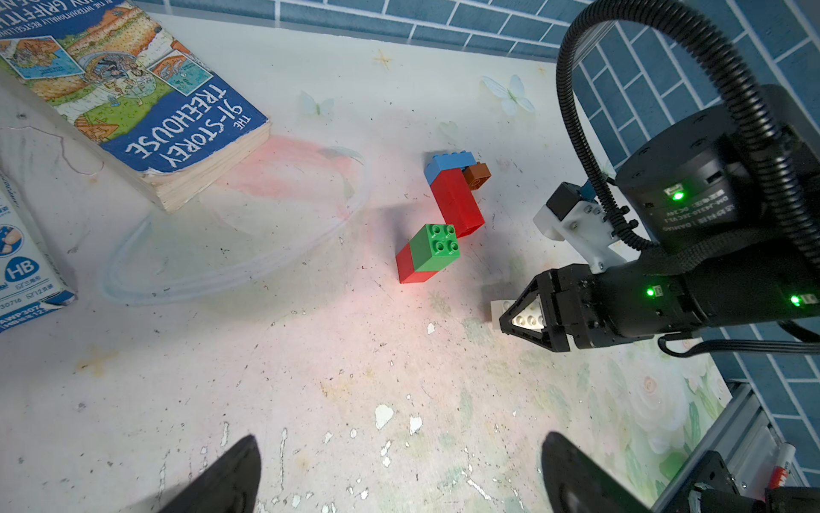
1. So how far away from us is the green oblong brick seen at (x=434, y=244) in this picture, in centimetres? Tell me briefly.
I'd say 26.6 centimetres.
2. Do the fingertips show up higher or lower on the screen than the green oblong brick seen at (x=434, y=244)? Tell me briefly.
The fingertips are lower in the image.
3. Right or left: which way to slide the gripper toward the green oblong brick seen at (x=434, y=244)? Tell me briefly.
I'm going with right.
